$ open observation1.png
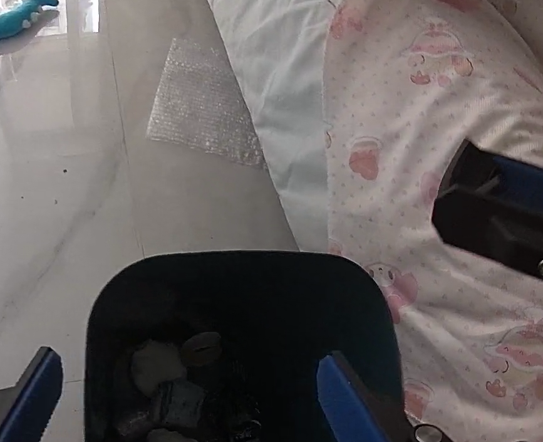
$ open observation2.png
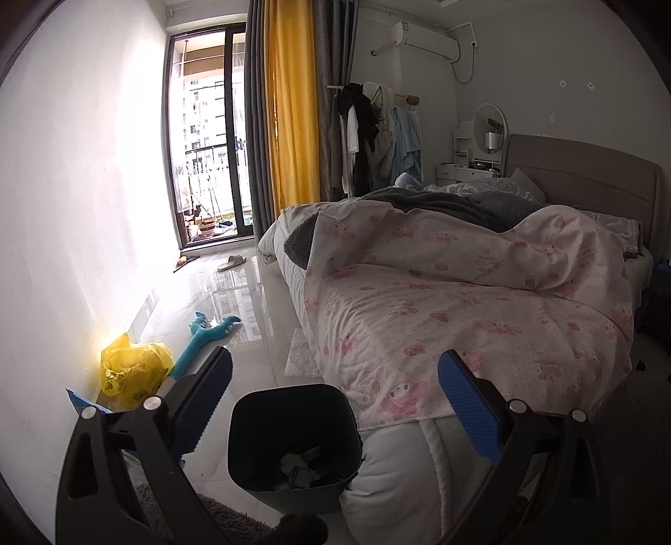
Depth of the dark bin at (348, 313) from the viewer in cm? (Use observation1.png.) 31.1 centimetres
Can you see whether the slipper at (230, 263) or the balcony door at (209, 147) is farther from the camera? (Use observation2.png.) the balcony door
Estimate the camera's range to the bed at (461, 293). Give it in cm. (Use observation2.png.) 45.5 centimetres
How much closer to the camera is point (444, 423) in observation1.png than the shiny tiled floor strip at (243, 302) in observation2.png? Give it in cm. 113.1 centimetres
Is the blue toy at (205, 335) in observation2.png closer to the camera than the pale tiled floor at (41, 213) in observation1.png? no
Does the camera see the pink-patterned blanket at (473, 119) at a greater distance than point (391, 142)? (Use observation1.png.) no
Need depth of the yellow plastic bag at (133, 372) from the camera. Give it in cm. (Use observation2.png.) 64.6 centimetres
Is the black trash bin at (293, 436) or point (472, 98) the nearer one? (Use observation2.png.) the black trash bin at (293, 436)
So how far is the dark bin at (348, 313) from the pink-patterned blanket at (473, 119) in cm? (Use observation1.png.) 18.1 centimetres
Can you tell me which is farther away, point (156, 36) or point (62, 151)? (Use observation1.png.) point (156, 36)
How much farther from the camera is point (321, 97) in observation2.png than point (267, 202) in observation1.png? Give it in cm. 116.6 centimetres
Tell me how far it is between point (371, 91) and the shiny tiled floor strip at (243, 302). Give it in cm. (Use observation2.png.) 195.6 centimetres
